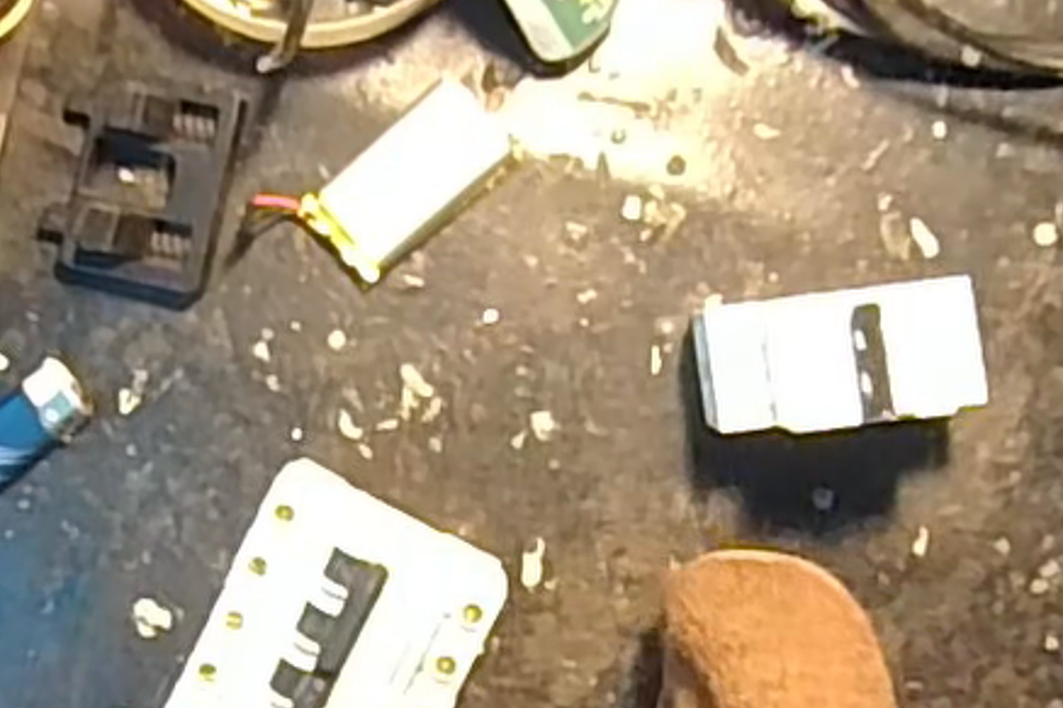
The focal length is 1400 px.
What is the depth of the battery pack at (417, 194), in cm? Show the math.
Endpoints: (330, 247), (488, 108)
True size ≈ 6.9 cm
Size in the image = √((488 − 330)² + (247 − 108)²) = 210 px
Depth = focal length × true size ÷ size in the image = 1400 × 6.9 ÷ 210 = 46.0 cm
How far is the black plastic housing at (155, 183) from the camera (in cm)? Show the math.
Endpoints: (161, 87), (116, 295)
True size ≈ 6.9 cm
Size in the image = √((161 − 116)² + (295 − 87)²) = 213 px
Depth = focal length × true size ÷ size in the image = 1400 × 6.9 ÷ 213 = 45.4 cm
